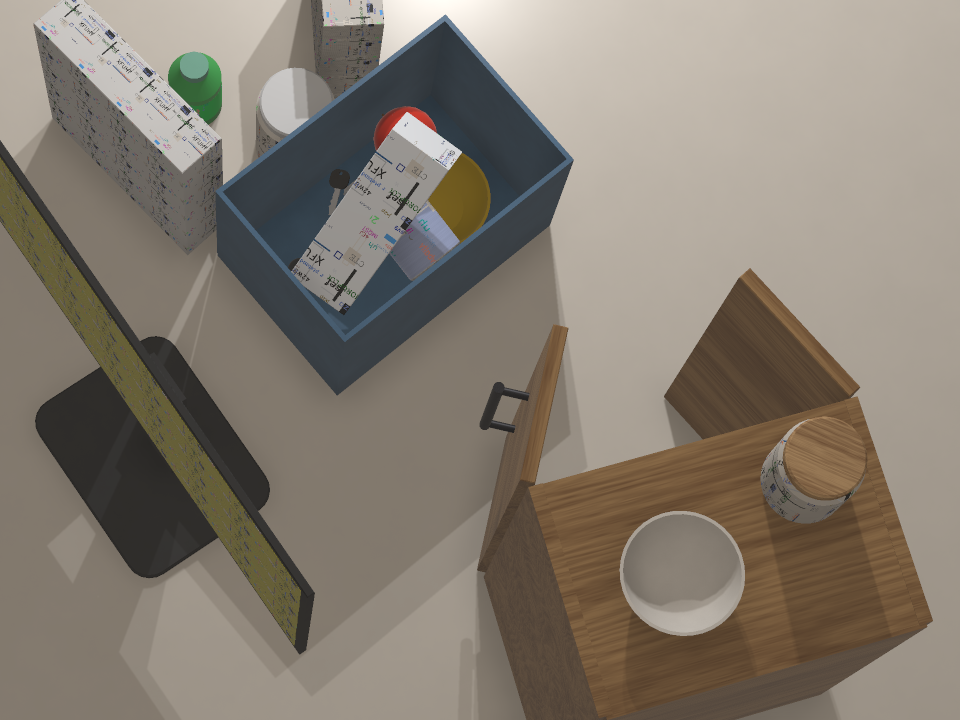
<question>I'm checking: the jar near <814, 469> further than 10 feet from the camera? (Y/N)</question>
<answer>N</answer>
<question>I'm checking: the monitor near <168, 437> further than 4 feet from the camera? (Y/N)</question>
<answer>Y</answer>
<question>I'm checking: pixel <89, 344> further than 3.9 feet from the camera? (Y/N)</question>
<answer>Y</answer>
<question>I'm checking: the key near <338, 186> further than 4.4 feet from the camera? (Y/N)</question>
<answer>Y</answer>
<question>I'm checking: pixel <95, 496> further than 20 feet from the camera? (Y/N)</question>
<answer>N</answer>
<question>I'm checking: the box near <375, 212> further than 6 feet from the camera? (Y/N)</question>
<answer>Y</answer>
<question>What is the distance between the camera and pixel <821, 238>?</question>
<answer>9.6 feet</answer>
